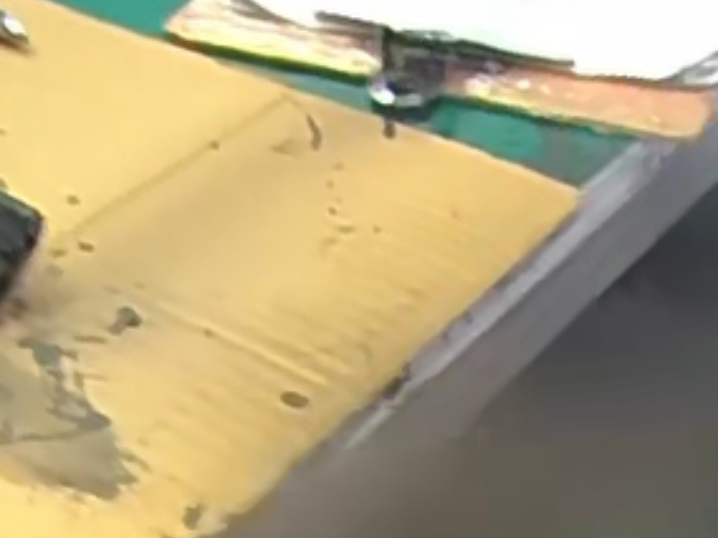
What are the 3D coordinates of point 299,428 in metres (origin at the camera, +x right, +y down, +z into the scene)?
(-0.017, 0.047, 0.430)

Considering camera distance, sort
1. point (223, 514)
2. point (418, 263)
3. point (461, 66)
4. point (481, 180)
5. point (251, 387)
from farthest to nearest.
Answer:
point (461, 66) → point (481, 180) → point (418, 263) → point (251, 387) → point (223, 514)

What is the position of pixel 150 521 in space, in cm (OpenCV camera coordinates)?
(-5.6, 6.8, 39.0)

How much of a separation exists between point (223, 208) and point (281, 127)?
71 millimetres

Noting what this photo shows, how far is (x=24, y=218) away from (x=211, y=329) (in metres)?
0.076

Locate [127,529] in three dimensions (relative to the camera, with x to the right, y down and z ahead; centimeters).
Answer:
(-6.2, 6.9, 38.8)

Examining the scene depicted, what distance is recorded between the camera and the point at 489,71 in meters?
0.602

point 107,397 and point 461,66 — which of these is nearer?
point 107,397

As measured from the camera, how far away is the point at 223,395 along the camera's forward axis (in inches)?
17.01

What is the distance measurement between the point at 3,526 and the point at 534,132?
0.281 m

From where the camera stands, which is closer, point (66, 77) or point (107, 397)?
point (107, 397)

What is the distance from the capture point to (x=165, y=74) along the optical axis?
0.642 meters

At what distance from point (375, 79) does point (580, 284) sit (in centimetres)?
13.9

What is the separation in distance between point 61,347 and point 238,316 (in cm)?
5.6

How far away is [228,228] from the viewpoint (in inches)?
20.16

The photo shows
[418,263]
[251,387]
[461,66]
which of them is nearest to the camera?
[251,387]

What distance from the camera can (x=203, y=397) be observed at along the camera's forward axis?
429 mm

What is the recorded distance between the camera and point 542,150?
22.58 inches

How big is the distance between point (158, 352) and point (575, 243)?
155mm

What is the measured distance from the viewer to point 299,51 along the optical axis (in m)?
0.660

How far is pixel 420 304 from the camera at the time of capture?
1.565 feet

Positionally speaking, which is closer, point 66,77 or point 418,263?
point 418,263

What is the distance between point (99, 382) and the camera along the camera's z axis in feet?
1.437
